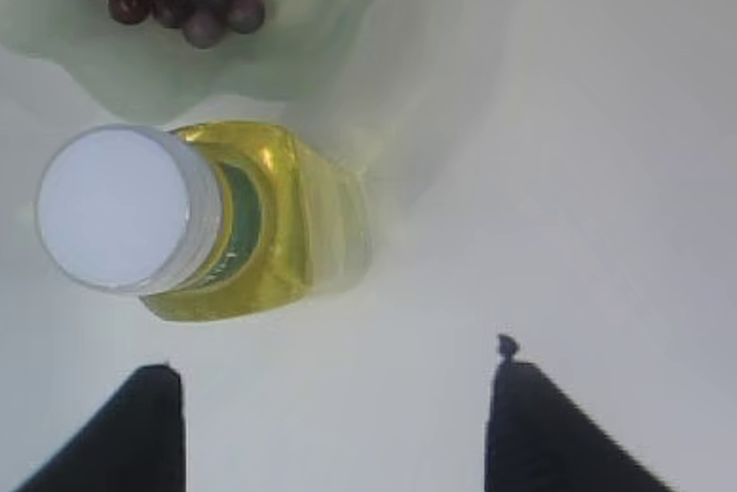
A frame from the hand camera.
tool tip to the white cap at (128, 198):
111 mm
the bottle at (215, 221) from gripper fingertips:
114 mm
